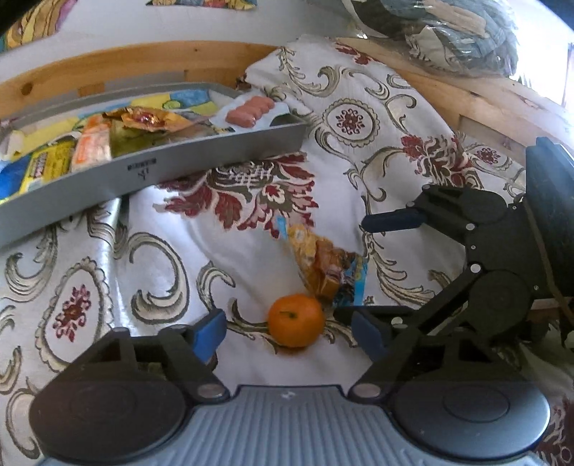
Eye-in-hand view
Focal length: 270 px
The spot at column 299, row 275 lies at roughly 20 cm from the camera.
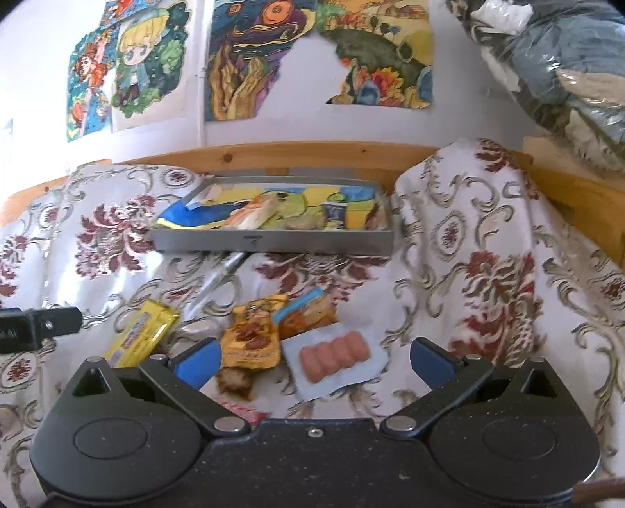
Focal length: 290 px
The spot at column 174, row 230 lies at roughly 38 cm from the camera.
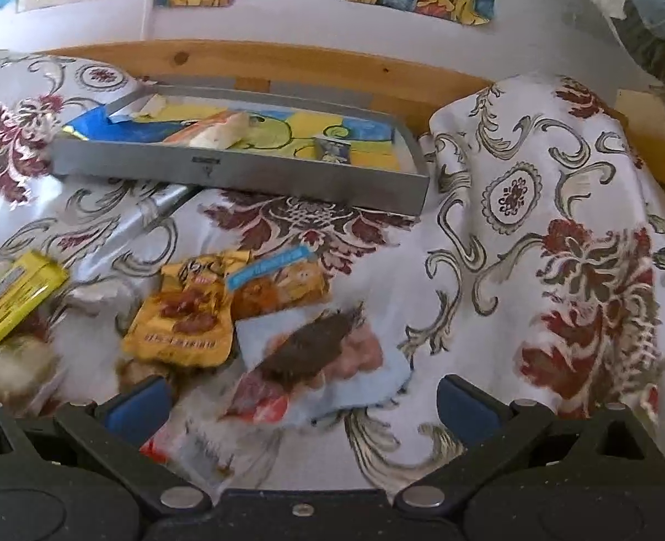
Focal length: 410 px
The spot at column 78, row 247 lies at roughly 25 cm from the camera.
